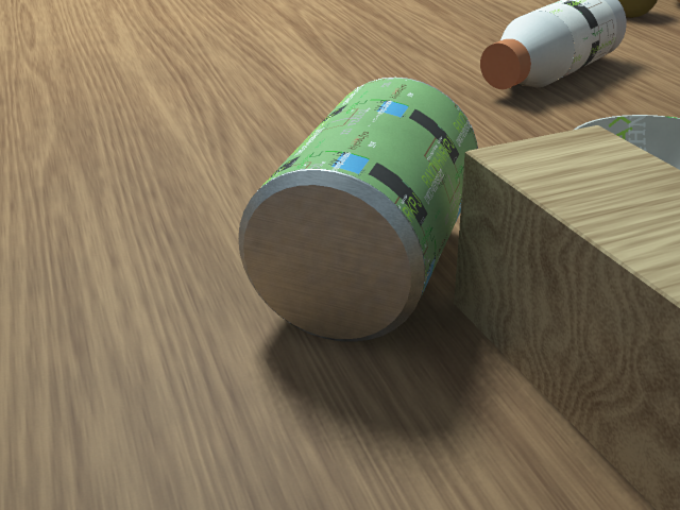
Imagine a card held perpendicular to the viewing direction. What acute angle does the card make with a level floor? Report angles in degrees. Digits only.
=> 59
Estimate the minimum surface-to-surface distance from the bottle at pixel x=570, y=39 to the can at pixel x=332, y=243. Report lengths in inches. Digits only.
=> 6.5
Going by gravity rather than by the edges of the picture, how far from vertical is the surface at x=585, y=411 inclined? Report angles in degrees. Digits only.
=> 0
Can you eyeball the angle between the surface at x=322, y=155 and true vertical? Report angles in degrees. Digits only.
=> 80
